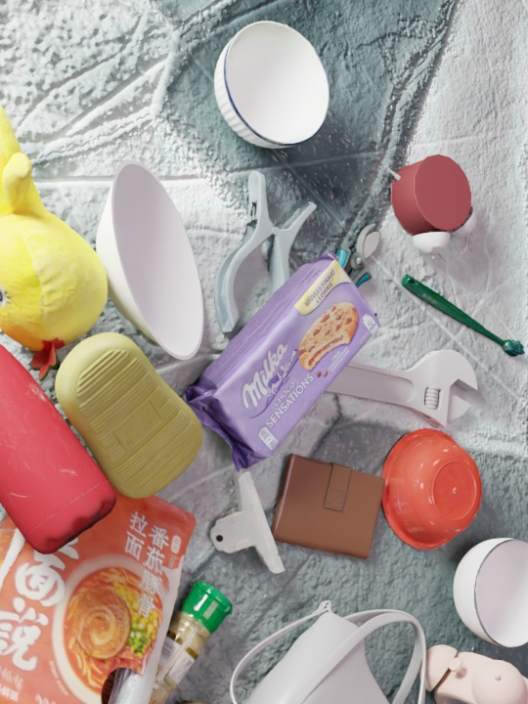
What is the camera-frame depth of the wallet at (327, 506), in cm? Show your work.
Edge pixels: (278, 496), (377, 518)
Actual span across the line of sight: about 10.2 cm
Apparent span = sqrt((377 - 278)^2 + (518 - 496)^2) = 101 px
Focal length: about 900 px
Distance = focal length * actual span / apparent span = 900 * 10.2 / 101 = 90.9 cm
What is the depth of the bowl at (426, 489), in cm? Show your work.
Edge pixels: (430, 428), (430, 550)
Actual span across the line of sight: about 13.0 cm
Apparent span = 550 - 428 = 122 px
Distance = focal length * actual span / apparent span = 900 * 13.0 / 122 = 95.9 cm
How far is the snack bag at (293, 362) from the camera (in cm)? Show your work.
Edge pixels: (353, 281), (216, 433)
Actual span across the line of sight: about 19.1 cm
Apparent span = sqrt((353 - 216)^2 + (433 - 281)^2) = 205 px
Distance = focal length * actual span / apparent span = 900 * 19.1 / 205 = 83.9 cm
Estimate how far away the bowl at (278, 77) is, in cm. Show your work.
Edge pixels: (273, 21), (273, 149)
Actual span across the line of sight: about 12.4 cm
Apparent span = 149 - 21 = 128 px
Distance = focal length * actual span / apparent span = 900 * 12.4 / 128 = 87.2 cm
